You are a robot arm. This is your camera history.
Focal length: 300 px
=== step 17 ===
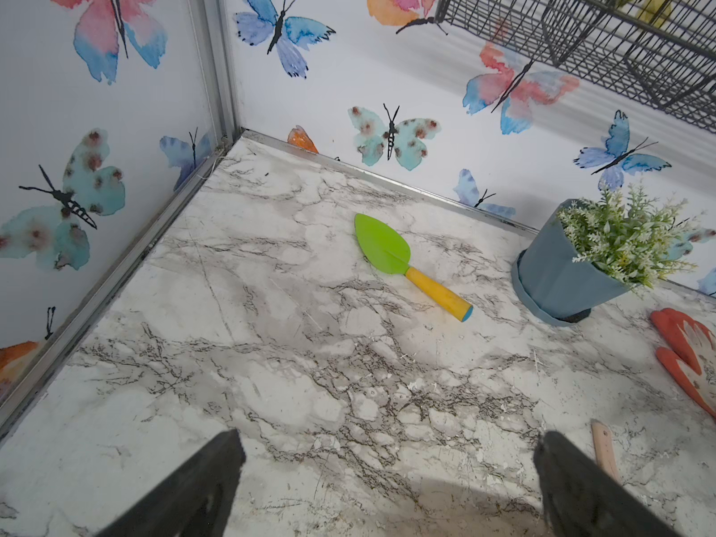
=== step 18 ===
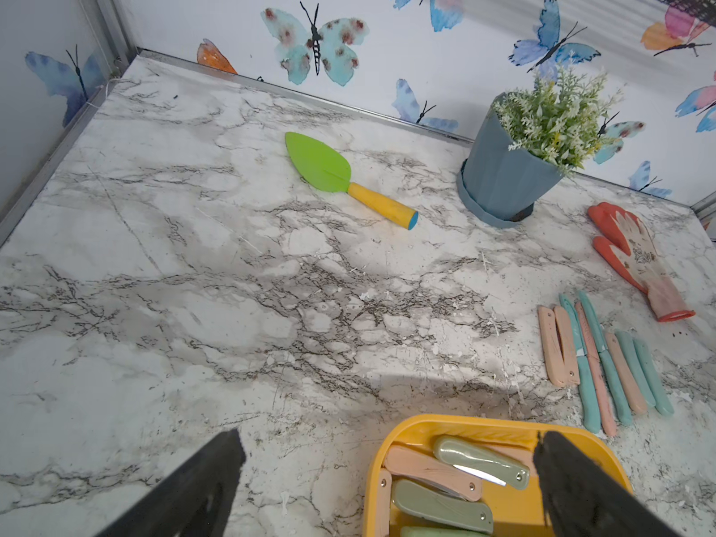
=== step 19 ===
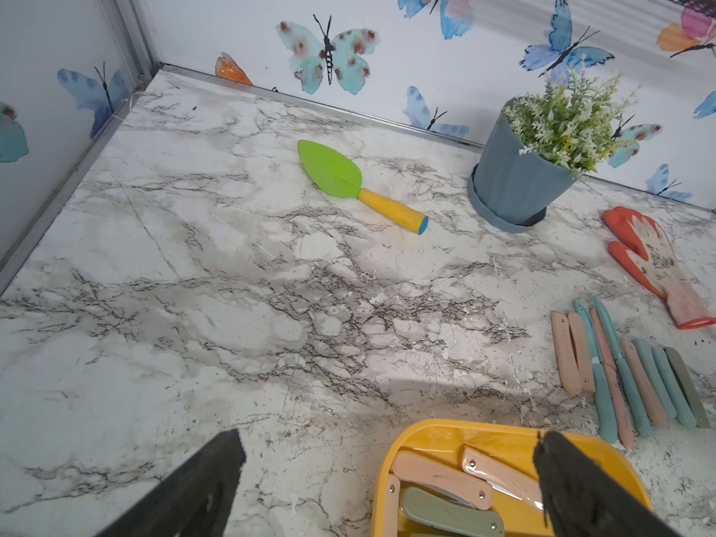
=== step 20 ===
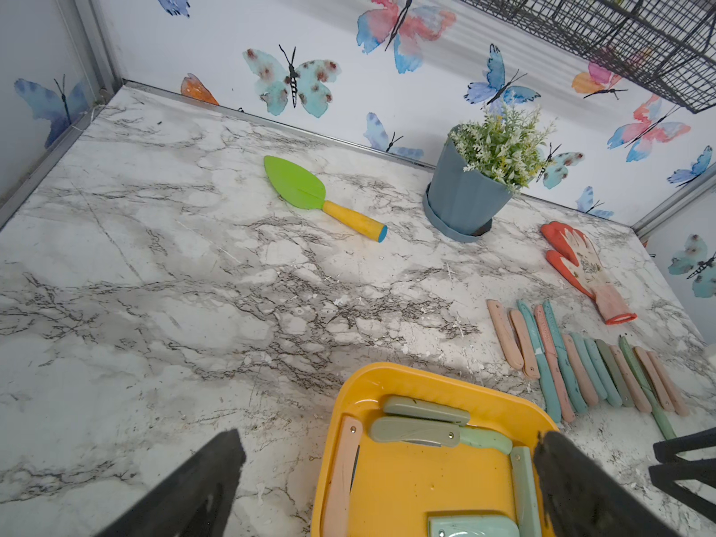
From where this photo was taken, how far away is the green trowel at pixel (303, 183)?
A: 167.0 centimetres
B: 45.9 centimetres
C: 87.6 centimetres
B

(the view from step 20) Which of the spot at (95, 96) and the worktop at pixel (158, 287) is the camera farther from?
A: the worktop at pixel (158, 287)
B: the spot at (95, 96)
B

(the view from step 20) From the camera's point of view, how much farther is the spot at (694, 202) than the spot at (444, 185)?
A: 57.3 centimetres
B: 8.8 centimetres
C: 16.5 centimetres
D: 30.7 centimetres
C

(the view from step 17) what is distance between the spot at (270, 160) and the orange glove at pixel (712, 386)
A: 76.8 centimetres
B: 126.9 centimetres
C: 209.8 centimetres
A

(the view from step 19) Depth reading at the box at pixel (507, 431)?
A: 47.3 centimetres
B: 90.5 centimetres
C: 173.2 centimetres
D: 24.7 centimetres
D

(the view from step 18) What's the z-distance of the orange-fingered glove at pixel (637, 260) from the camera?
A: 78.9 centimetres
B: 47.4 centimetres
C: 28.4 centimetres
B

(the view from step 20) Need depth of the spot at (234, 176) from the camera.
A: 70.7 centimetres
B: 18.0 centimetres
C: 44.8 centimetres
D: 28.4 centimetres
C

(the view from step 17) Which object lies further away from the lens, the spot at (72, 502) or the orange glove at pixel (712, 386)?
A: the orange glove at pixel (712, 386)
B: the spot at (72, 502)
A

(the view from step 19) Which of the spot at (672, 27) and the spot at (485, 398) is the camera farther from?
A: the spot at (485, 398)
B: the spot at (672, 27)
B

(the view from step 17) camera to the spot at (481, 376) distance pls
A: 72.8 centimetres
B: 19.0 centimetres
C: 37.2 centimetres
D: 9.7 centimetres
C

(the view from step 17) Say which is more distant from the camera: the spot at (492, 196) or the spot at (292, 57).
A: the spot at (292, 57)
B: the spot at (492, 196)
B

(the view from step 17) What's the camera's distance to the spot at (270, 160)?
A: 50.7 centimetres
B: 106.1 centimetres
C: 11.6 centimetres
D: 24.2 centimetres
A

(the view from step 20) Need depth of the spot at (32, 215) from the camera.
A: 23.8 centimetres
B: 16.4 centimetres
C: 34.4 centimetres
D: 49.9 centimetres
C

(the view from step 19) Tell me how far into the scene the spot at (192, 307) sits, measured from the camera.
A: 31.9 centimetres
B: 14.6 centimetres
A

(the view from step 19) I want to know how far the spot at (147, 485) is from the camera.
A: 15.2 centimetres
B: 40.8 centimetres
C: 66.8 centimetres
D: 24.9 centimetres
D

